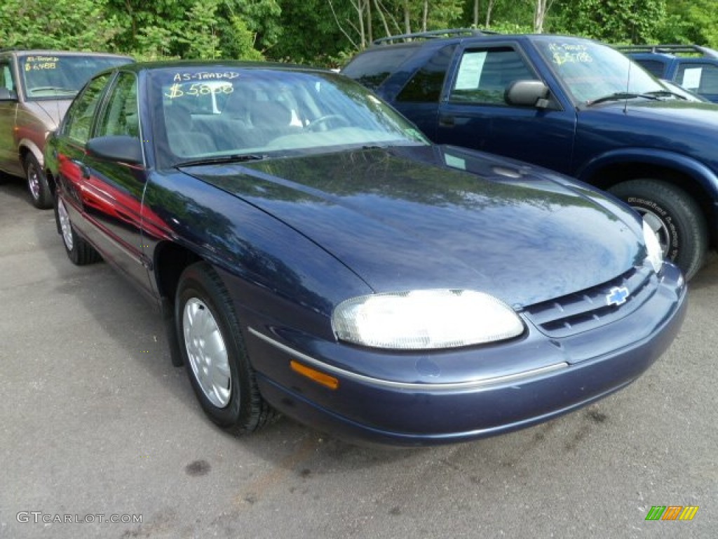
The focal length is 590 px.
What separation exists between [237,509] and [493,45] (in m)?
4.05

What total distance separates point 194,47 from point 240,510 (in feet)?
44.0

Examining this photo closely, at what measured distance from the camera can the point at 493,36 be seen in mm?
4809

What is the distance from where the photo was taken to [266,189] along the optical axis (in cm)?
243

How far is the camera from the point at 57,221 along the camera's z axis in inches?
197

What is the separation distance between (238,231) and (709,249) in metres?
3.20

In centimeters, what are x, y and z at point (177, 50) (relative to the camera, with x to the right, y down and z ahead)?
(-450, -540, 1450)

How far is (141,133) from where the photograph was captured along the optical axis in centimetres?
287

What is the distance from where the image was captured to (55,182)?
4.75 meters

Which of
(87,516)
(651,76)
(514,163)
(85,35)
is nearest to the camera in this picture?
(87,516)

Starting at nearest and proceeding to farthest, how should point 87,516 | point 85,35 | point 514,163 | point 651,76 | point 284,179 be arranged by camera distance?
point 87,516 → point 284,179 → point 514,163 → point 651,76 → point 85,35

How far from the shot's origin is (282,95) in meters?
3.26

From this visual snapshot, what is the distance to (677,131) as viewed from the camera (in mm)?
3658

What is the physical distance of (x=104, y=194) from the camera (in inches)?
129

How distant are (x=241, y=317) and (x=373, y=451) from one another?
2.62ft

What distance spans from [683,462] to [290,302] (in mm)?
1658

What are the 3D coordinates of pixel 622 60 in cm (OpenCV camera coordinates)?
(216, -172, 480)

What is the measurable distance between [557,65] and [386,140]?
1889 millimetres

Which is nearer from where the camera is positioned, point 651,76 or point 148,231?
point 148,231

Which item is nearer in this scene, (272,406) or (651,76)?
(272,406)

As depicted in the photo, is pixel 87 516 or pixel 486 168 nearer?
pixel 87 516

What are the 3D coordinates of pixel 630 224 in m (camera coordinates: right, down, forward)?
(1.16, -0.19, 2.52)

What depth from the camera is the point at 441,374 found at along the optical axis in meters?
1.73
